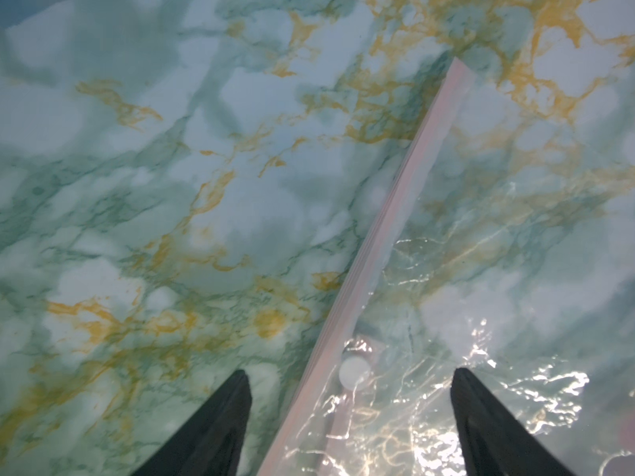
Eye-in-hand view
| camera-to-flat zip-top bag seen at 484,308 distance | 0.127 meters. |
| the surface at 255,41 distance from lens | 0.132 meters. |
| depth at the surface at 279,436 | 0.135 meters. |
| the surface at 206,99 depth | 0.134 meters. |
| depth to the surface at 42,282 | 0.141 meters. |
